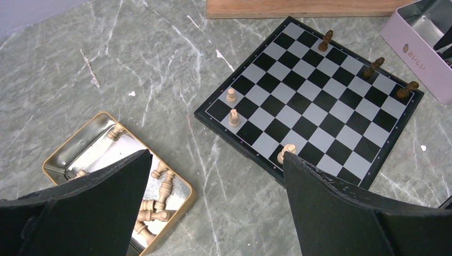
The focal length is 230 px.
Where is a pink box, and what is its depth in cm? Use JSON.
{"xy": [410, 34], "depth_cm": 40.7}
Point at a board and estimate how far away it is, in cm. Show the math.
Location: (309, 105)
Opposite edges: (237, 69), (386, 157)
Size in the image = √((386 - 237)² + (157 - 69)²) = 173 px
Real size ≈ 27.9 cm
Depth = focal length · real size / size in the image = 230 · 27.9 / 173 = 37.1 cm
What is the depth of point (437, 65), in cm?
38.5
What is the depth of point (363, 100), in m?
0.39
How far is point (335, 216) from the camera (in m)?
0.08
